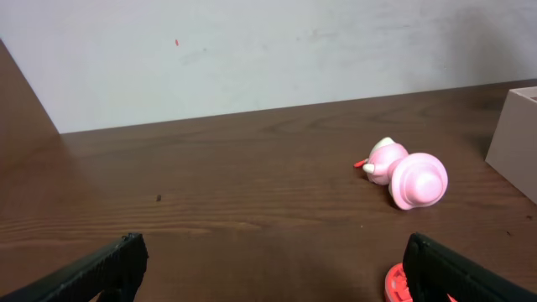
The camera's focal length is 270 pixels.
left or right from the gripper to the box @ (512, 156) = right
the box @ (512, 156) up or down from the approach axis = down
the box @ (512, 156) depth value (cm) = 32.1
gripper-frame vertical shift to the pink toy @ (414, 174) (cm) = 7.9 down
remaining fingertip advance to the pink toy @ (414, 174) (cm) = 18.2
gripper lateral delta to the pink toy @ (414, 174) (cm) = 15.6 right
